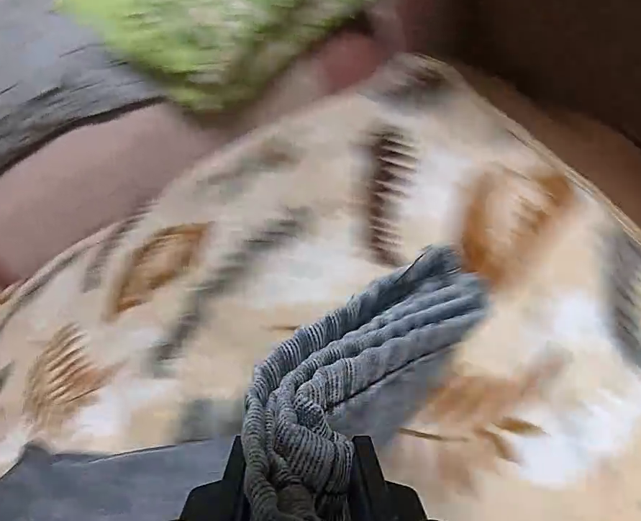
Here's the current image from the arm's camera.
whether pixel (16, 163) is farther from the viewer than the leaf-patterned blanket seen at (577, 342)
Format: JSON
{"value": true}

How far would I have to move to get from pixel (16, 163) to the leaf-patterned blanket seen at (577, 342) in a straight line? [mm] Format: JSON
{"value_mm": 787}

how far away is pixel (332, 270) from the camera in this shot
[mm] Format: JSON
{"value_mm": 373}

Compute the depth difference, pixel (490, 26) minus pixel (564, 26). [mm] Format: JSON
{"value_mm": 145}

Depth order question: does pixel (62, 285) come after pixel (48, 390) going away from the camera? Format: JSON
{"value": true}

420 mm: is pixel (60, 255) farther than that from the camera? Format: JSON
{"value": true}

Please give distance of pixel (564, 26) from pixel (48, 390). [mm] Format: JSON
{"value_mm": 713}

